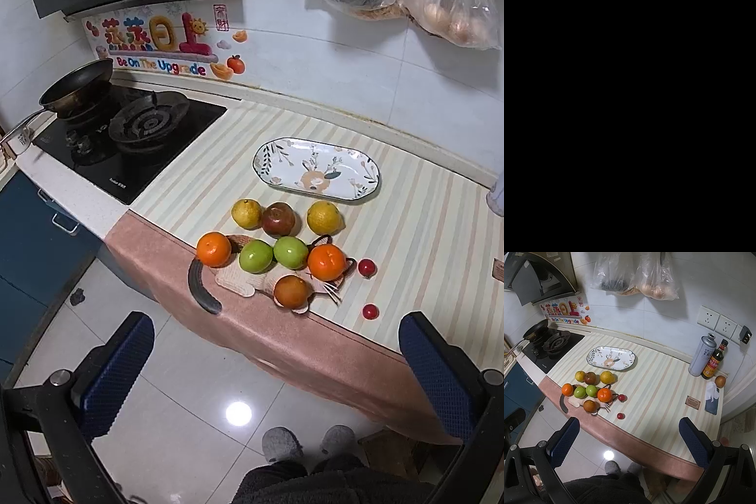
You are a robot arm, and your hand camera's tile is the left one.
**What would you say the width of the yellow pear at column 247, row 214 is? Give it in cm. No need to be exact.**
6 cm

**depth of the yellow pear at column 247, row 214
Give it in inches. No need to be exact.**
22 in

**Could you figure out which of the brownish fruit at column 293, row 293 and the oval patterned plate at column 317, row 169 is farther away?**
The oval patterned plate

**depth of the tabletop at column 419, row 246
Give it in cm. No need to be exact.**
55 cm

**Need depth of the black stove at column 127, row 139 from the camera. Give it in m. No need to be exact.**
0.73 m

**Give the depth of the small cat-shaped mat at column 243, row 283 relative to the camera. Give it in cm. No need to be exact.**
52 cm

